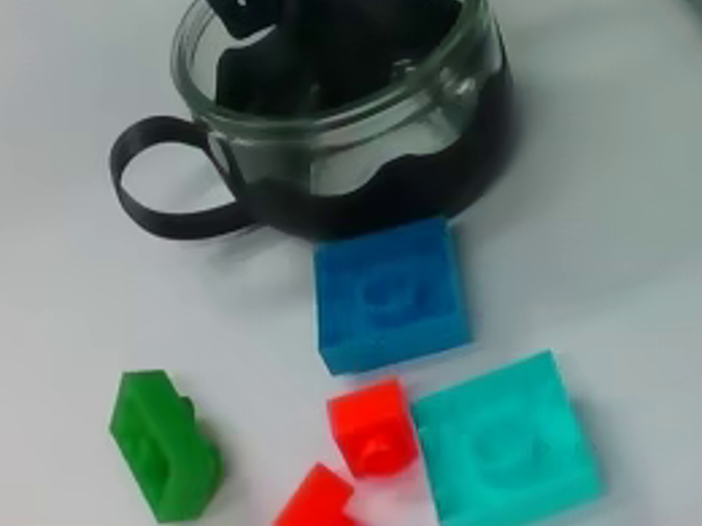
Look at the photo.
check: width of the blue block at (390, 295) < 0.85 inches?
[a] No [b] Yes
a
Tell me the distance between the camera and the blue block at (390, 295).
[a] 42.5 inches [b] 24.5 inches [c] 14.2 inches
c
